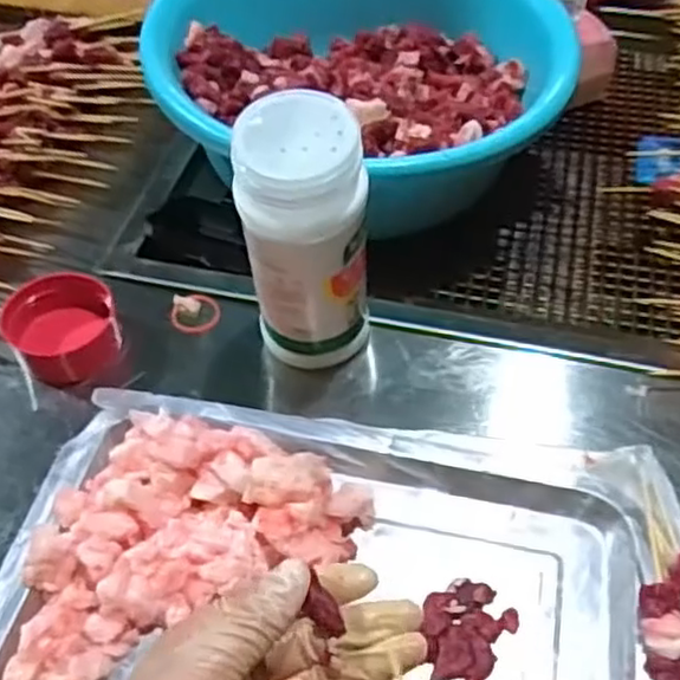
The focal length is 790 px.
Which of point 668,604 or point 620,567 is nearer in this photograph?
point 668,604

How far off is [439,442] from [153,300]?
0.212 metres

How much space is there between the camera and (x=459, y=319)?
1.632 feet

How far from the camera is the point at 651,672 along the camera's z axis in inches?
13.55

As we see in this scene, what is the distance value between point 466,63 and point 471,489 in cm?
35.2

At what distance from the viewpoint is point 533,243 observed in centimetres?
72.1

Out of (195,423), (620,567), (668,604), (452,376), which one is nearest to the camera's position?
(668,604)

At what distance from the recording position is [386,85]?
598 mm

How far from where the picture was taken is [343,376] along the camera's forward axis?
47.4cm

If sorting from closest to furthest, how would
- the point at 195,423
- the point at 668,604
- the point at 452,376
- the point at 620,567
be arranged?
the point at 668,604 < the point at 620,567 < the point at 195,423 < the point at 452,376

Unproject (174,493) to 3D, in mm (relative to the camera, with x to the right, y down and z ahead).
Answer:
(-85, 79, 402)

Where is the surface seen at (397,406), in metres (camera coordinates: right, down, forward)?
(0.034, 0.039, 0.463)

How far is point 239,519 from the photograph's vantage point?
15.42 inches

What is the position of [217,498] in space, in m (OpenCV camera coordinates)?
(-0.063, 0.081, 0.398)

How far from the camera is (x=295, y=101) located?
37.8 centimetres

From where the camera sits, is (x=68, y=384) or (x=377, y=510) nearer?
(x=377, y=510)

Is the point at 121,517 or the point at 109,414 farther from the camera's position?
the point at 109,414

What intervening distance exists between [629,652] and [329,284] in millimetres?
230

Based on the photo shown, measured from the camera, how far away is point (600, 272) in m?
0.678

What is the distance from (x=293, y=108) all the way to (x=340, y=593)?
0.723 ft

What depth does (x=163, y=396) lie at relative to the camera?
447 millimetres

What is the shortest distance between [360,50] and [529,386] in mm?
330

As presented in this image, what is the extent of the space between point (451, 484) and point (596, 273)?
13.16 inches
